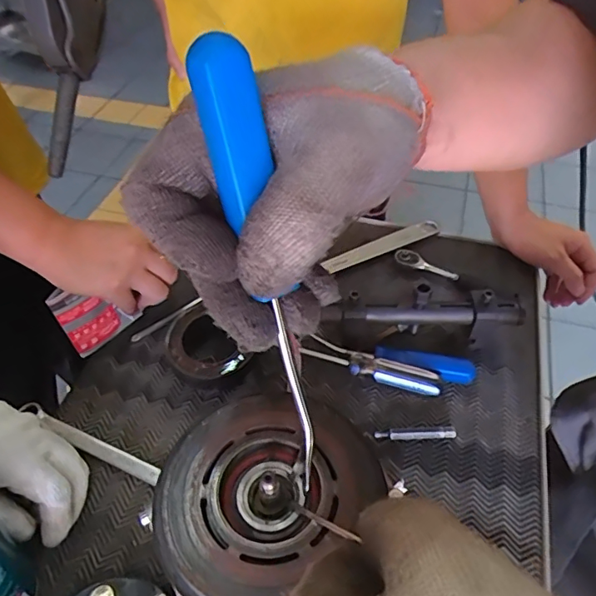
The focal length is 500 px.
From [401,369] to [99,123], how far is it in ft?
5.794

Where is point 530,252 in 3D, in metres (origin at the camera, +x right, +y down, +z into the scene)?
(0.278, -0.054, 0.600)

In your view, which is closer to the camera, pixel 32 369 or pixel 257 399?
pixel 257 399

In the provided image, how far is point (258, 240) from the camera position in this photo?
0.178 metres

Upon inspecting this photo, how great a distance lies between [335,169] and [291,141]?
2.1 cm

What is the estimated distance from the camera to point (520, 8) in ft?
1.106

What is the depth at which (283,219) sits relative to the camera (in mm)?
172

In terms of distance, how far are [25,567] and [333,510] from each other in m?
0.284

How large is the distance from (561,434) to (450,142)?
24.8 centimetres

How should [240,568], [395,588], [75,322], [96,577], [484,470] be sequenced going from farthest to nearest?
[75,322], [484,470], [96,577], [240,568], [395,588]

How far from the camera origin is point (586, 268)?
22.88 inches

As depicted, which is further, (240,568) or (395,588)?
(240,568)

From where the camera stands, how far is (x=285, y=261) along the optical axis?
180 mm

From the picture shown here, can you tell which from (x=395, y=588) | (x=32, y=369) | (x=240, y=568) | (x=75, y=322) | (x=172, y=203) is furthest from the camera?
(x=32, y=369)

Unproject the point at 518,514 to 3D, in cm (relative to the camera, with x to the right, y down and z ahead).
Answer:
(18.3, 18.0, 41.8)

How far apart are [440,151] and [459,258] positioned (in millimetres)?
356

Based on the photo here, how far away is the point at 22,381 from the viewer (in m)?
0.904

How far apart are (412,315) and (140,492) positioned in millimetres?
302

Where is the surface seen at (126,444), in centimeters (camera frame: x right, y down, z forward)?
(-15.9, 13.7, 46.7)

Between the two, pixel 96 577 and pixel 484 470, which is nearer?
pixel 96 577

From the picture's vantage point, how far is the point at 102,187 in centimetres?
210.1

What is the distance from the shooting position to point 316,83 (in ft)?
0.642

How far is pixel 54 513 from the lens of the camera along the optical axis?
1.256 feet
